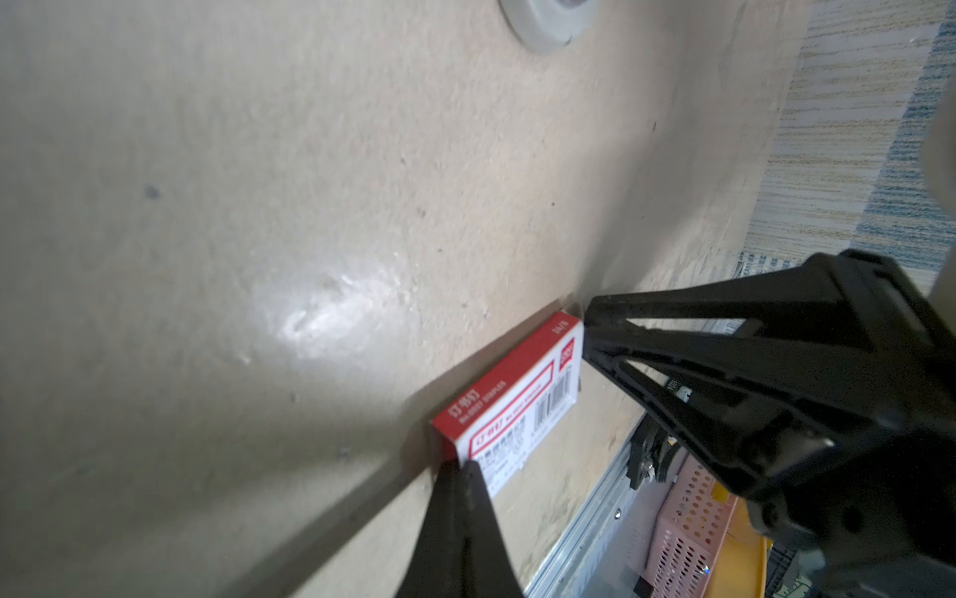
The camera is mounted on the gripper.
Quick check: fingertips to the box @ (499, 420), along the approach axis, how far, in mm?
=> 11 mm
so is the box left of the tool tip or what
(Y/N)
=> N
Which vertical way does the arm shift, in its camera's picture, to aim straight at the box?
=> up
